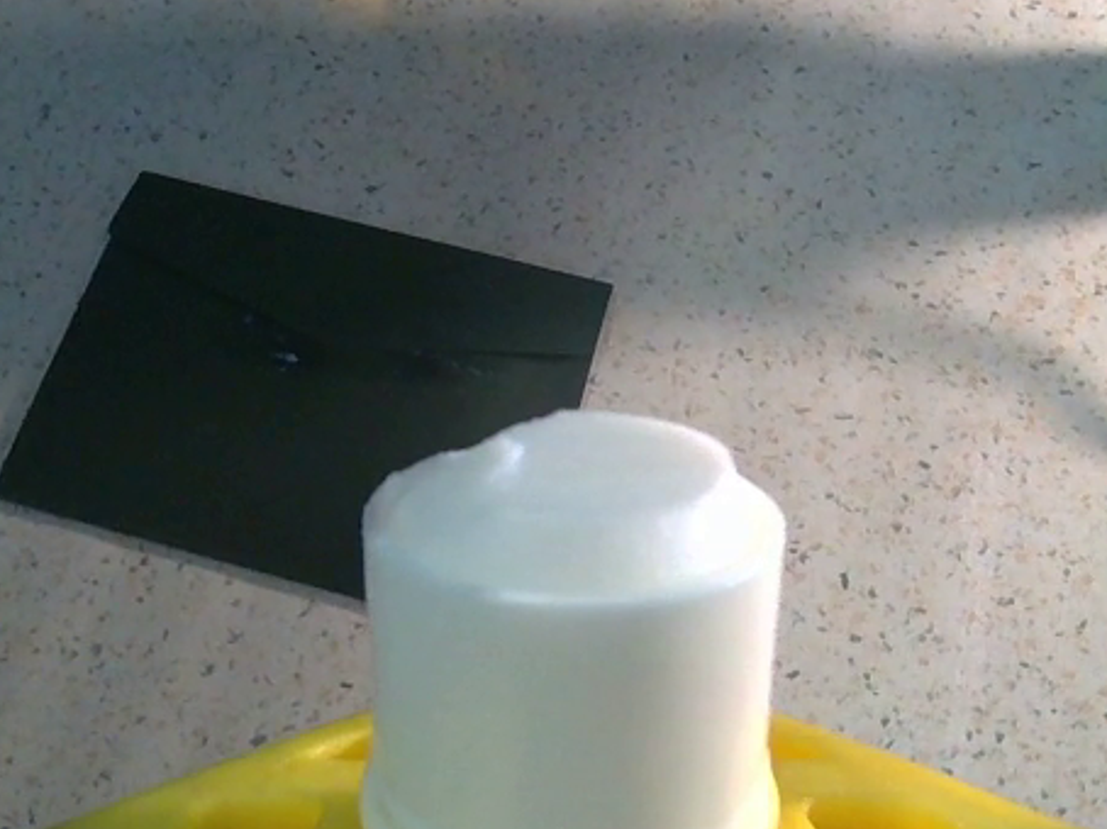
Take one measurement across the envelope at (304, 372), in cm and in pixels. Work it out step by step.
Physical span ≈ 12.5 cm
Edges: (255, 572), (343, 219)
Apparent span = sqrt((343 - 255)^2 + (572 - 219)^2) = 364 px
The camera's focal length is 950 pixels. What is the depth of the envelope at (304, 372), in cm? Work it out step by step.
Depth = focal length * physical span / apparent span = 950 * 12.5 / 364 = 32.6 cm
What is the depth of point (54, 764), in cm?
27.6
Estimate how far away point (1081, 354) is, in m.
0.33
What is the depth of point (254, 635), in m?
0.29
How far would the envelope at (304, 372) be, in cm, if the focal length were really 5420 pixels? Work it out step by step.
Depth = focal length * physical span / apparent span = 5420 * 12.5 / 364 = 186.1 cm
